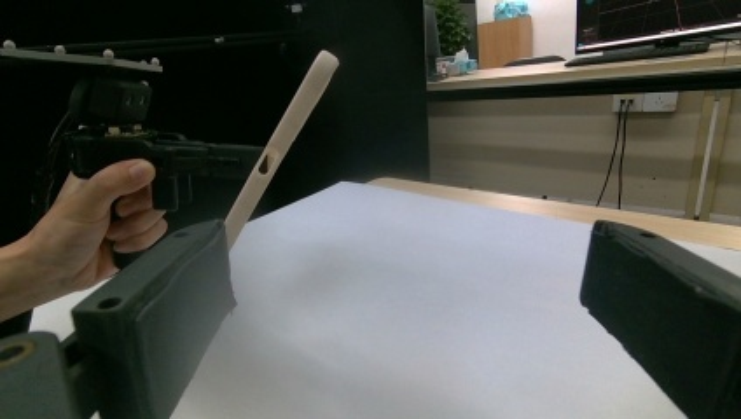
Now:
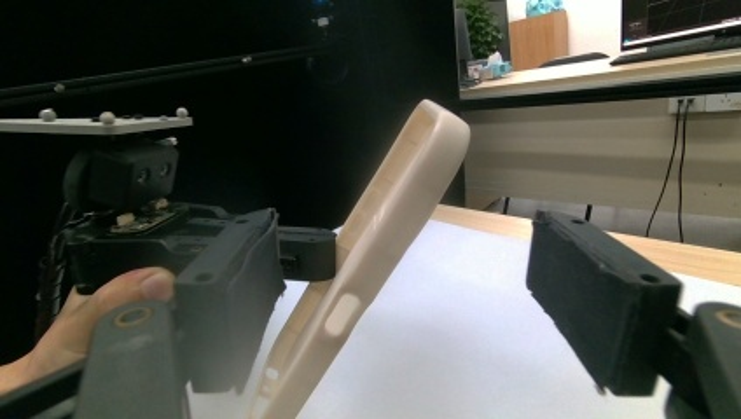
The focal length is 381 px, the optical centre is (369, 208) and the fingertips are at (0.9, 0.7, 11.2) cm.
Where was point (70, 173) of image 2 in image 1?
[75, 92]
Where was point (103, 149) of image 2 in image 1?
[102, 77]
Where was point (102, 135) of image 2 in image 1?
[103, 64]
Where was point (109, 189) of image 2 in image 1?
[104, 105]
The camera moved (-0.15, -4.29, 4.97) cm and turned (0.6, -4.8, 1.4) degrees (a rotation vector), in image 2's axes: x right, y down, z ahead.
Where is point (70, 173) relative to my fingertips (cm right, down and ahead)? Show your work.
Match in image 1: (75, 92)
Lens distortion: small
Corrected for the turn = (75, 92) rotated by (-0.6, 4.8, -1.4) degrees = (121, 109)
Parallax in y = 109 - 173 = -64 px
Pixels from centre = 109 - 208 = -99 px
Depth = (focal length · move down - pixels from centre · move ahead) / parallax = (381 · (-4.29) - (-99) · 4.97) / (-64) = (-1634.49 - (-492.03)) / (-64) = -1142.46 / (-64) = 17.9 cm
Right of the camera = (x - centre x) · depth / focal length = (70 - 369) · 17.9 / 381 = -14.0 cm
Down from the camera = (y - centre y) · depth / focal length = (173 - 208) · 17.9 / 381 = -1.6 cm
From the fingertips = (right, down, depth) - fingertips = (-14.0, -1.6, 17.9) - (0.9, 0.7, 11.2) = (-14.9, -2.3, 6.7) cm
Is that point where the fingertips would close? no
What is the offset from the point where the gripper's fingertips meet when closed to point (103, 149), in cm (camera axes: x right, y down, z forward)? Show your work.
Match in image 1: (102, 77)
Lens distortion: small
Corrected for the turn = (102, 77) rotated by (-0.6, 4.8, -1.4) degrees = (145, 94)
Parallax in y = 94 - 149 = -55 px
Pixels from centre = 94 - 208 = -114 px
Depth = (focal length · move down - pixels from centre · move ahead) / parallax = (381 · (-4.29) - (-114) · 4.97) / (-55) = (-1634.49 - (-566.58)) / (-55) = -1067.91 / (-55) = 19.4 cm
Right of the camera = (x - centre x) · depth / focal length = (103 - 369) · 19.4 / 381 = -13.5 cm
Down from the camera = (y - centre y) · depth / focal length = (149 - 208) · 19.4 / 381 = -3.0 cm
From the fingertips = (right, down, depth) - fingertips = (-13.5, -3.0, 19.4) - (0.9, 0.7, 11.2) = (-14.4, -3.7, 8.2) cm
Is that point where the fingertips would close? no
